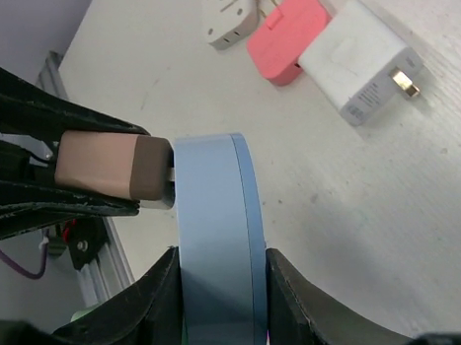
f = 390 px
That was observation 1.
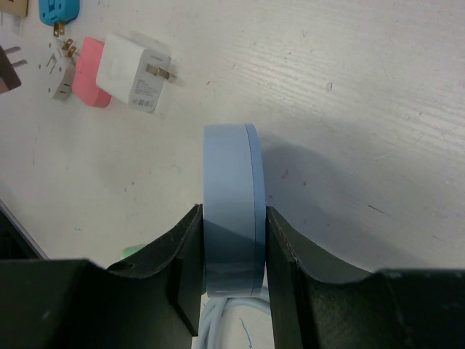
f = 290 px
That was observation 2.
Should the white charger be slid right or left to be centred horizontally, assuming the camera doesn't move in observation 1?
Left
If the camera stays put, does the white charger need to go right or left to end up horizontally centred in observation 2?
Right
